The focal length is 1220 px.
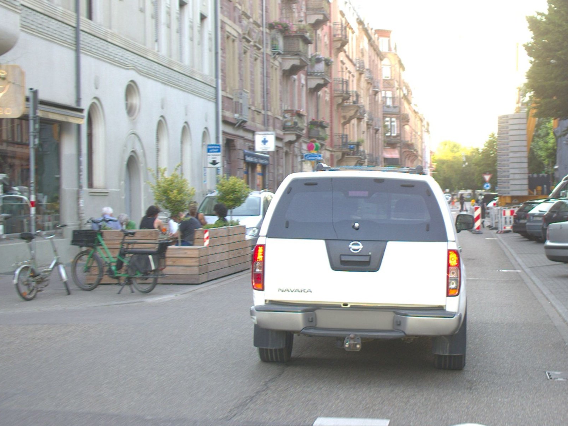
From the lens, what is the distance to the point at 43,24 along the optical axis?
2426 centimetres

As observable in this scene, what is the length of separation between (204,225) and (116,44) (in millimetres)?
8319

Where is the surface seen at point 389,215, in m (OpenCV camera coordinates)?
(0.97, 0.02, 11.14)

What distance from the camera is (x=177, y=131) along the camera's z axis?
116ft

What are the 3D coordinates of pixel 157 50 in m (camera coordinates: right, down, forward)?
(-3.41, -4.33, 32.75)

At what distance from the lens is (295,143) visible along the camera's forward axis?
189 ft

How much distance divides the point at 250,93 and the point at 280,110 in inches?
301

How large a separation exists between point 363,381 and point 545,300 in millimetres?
8426

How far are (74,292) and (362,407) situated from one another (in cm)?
1027

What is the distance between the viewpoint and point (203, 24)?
127 ft

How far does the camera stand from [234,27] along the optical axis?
42.8 m

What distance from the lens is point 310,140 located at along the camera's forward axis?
194 feet

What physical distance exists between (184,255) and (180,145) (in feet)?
50.2

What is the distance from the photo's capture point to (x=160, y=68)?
33.4 metres

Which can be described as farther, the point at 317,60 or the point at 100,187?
the point at 317,60

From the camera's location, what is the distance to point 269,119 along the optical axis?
167 ft

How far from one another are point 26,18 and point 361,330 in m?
13.5

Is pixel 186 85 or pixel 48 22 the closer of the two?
pixel 48 22

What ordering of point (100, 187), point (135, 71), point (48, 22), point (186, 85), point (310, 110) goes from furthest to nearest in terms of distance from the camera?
point (310, 110)
point (186, 85)
point (135, 71)
point (100, 187)
point (48, 22)

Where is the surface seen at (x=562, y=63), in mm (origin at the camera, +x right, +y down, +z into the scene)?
(9792, -5222, 42672)

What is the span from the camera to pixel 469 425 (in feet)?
27.1

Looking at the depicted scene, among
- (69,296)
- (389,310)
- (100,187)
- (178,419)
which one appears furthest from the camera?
(100,187)
